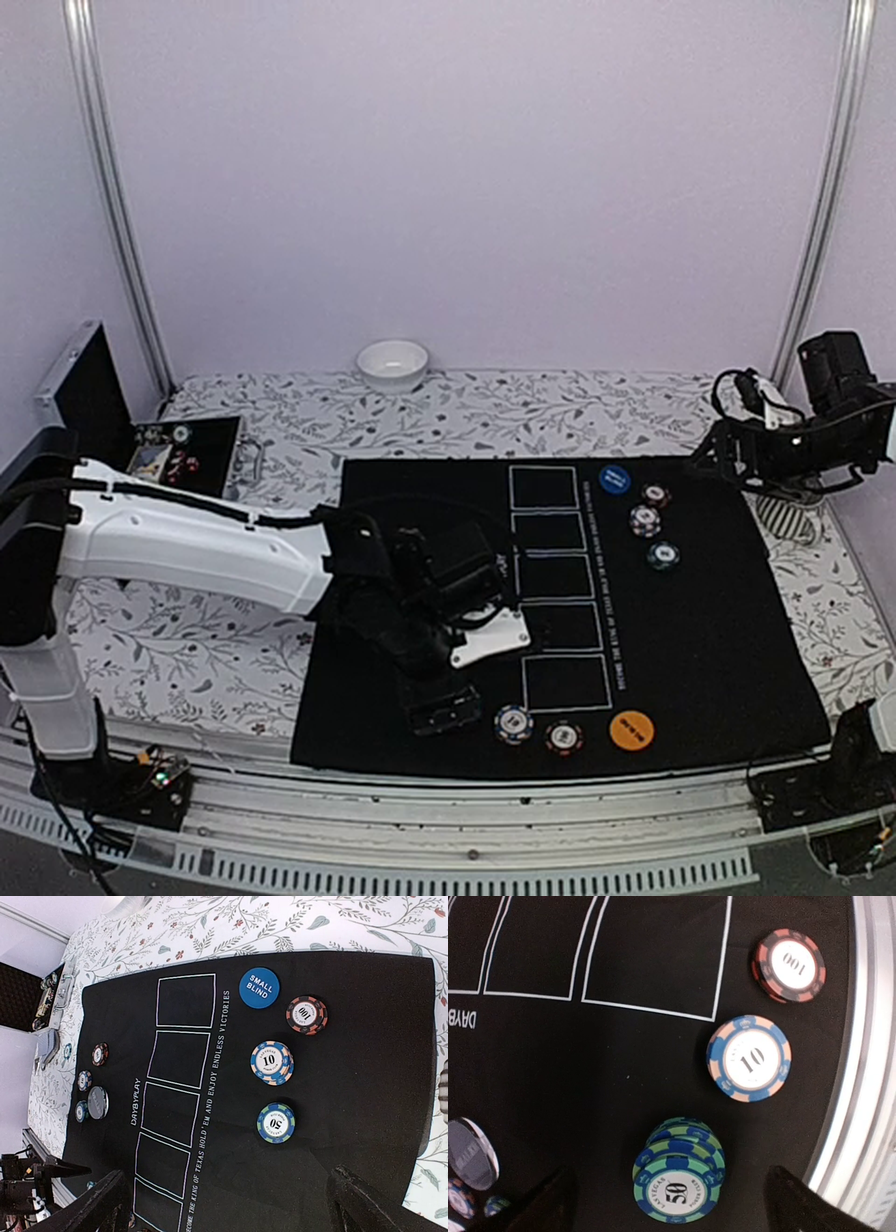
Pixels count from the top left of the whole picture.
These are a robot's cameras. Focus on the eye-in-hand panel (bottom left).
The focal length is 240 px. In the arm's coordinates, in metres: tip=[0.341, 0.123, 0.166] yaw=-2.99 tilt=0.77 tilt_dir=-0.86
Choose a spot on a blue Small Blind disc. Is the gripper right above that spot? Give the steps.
Blue Small Blind disc: pixel (258, 987)
Spot straight below the gripper: (298, 1138)
Error right in the picture ≈ -0.030 m
Error up in the picture ≈ 0.168 m
Picture right, in the arm's axes = (cos(yaw), sin(yaw)) = (cos(-2.99), sin(-2.99)) = (-0.989, -0.151)
Picture up, in the arm's axes = (-sin(yaw), cos(yaw)) = (0.151, -0.989)
Move = error right × picture right + error up × picture up = -0.030 × (-0.989, -0.151) + 0.168 × (0.151, -0.989) = (0.055, -0.162) m
New position = tip + move = (0.341, 0.123) + (0.055, -0.162) = (0.396, -0.039) m
Distance to move = √(0.055² + (-0.162)²) = 0.171 m
Lined up (within 0.02 m)? 0.171 ≥ 0.02, so no
